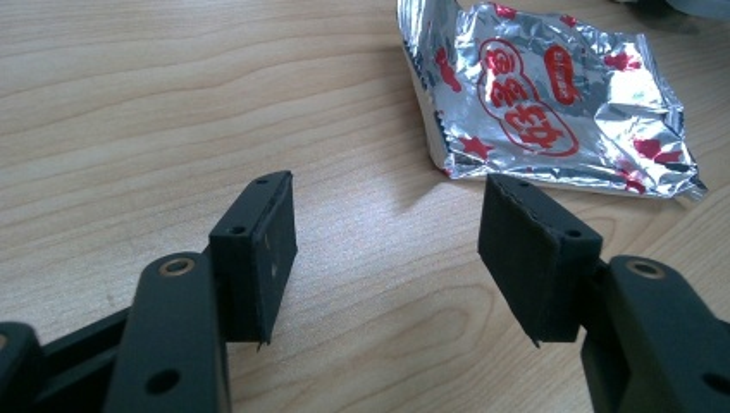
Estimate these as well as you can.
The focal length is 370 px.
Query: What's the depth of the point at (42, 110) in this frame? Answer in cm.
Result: 11.5
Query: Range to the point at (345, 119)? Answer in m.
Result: 0.147
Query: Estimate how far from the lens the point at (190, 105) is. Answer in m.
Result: 0.131
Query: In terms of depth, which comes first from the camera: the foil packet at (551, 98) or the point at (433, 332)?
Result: point at (433, 332)
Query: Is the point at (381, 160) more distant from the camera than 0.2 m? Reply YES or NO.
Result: NO
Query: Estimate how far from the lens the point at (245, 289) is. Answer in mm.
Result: 71
